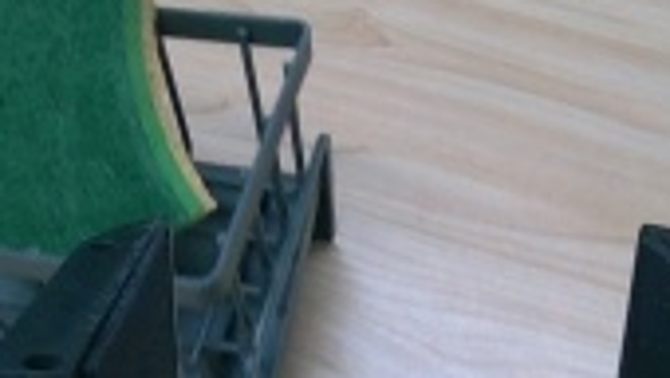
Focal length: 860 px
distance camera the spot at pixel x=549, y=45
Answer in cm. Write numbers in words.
thirty-eight centimetres
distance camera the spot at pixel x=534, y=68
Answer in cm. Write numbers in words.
thirty-seven centimetres
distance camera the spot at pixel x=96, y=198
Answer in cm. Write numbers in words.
twenty-three centimetres
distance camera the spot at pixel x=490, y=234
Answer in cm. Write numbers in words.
thirty-two centimetres
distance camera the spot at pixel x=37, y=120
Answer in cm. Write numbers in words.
twenty-three centimetres
